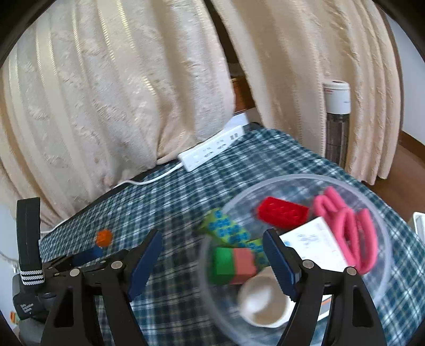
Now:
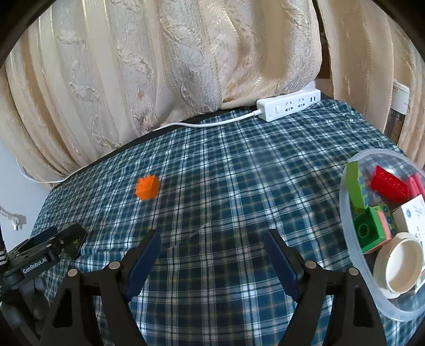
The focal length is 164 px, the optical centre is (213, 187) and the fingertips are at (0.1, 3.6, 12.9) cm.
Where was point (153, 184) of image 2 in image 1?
[107, 235]
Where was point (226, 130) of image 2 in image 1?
[158, 185]
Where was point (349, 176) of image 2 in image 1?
[204, 223]
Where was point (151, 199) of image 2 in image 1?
[106, 246]
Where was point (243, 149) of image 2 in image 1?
[164, 203]
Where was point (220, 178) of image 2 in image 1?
[145, 229]
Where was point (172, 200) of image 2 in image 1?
[117, 247]
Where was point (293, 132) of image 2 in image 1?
[205, 178]
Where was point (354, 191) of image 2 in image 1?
[213, 235]
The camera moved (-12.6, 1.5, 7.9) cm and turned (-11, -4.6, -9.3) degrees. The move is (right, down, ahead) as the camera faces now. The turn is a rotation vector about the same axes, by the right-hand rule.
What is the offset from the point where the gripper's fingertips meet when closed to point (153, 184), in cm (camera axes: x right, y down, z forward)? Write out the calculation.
In image 1: (107, 235)
Lens distortion: too large to triangulate
Depth by eye ≈ 24.3 cm
Right of the camera ≈ -9.3 cm
Down from the camera ≈ -0.5 cm
Offset = (right, down, depth) - fingertips = (-9.3, -0.5, 24.3) - (0.1, 3.6, 12.9) = (-9.4, -4.1, 11.4) cm
Is that point where the fingertips would close? no
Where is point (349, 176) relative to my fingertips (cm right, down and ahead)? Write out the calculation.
In image 1: (204, 223)
Lens distortion: too large to triangulate
Depth by eye ≈ 11.4 cm
Right of the camera ≈ 12.8 cm
Down from the camera ≈ -1.0 cm
Offset = (right, down, depth) - fingertips = (12.8, -1.0, 11.4) - (0.1, 3.6, 12.9) = (12.7, -4.6, -1.5) cm
Is that point where the fingertips would close? no
